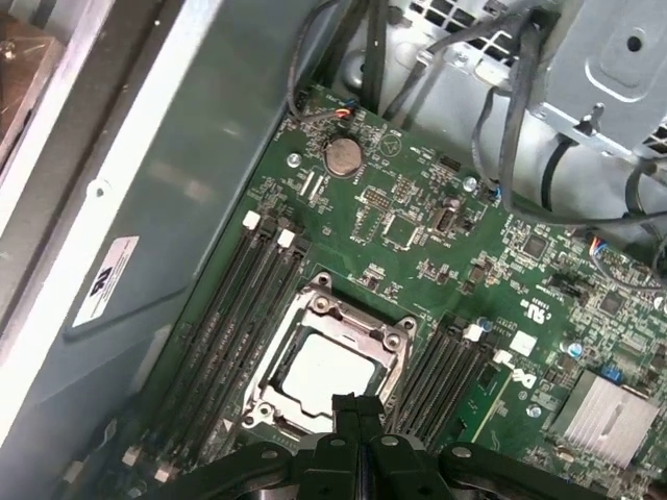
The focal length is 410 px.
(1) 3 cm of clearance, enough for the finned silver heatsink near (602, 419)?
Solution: nope
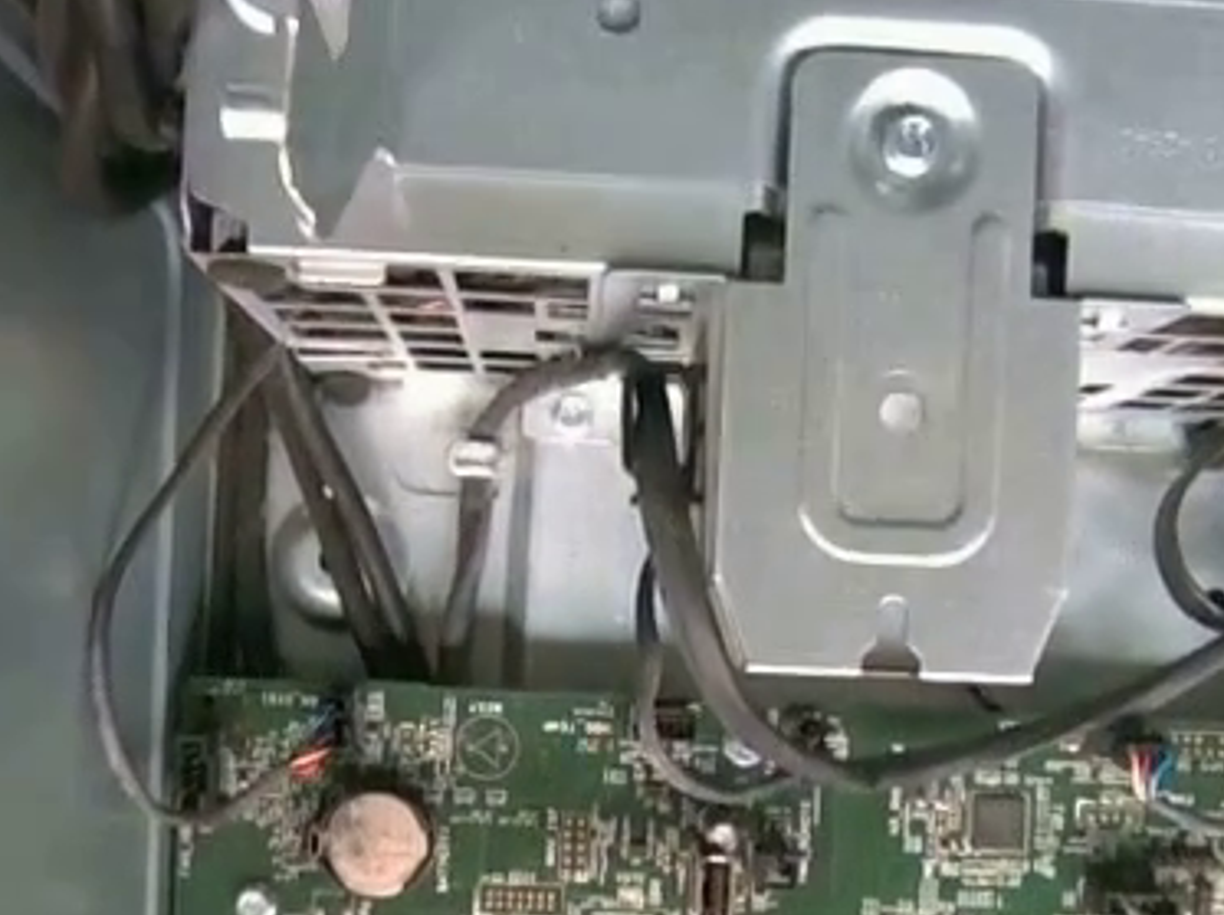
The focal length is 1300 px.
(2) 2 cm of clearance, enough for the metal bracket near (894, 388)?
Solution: nope
